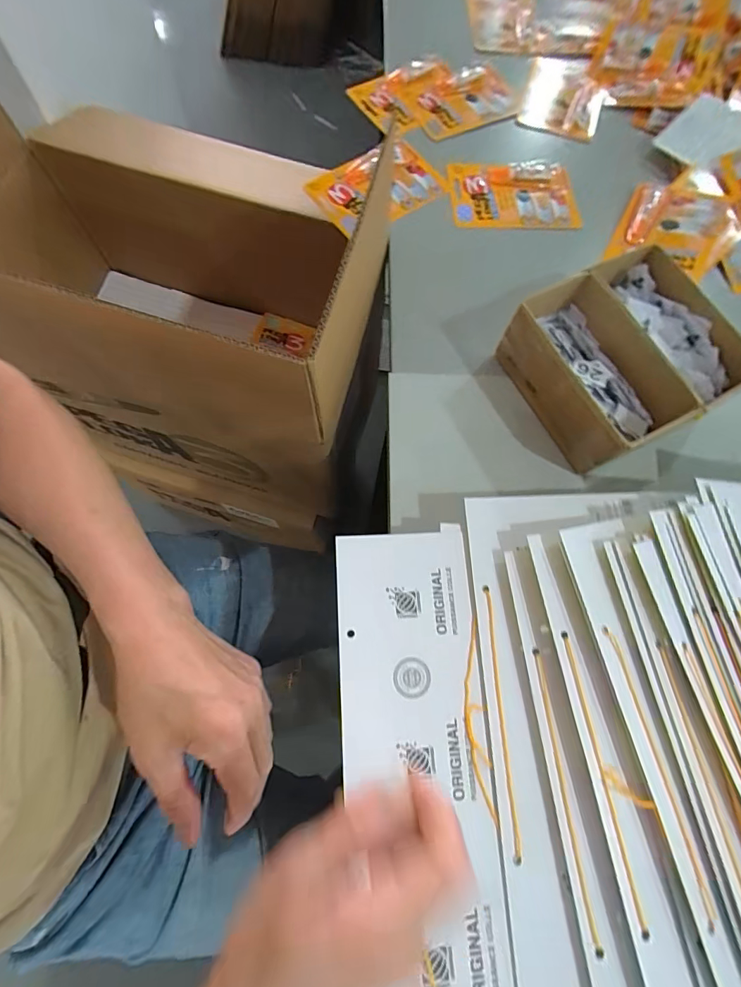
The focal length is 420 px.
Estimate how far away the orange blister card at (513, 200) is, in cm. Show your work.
Edge pixels: (449, 197), (574, 197)
Actual span ≈ 15.4 cm
Span in pixels = 574 - 449 = 125 px
Depth = focal length * actual span / span in pixels = 420 * 15.4 / 125 = 51.7 cm
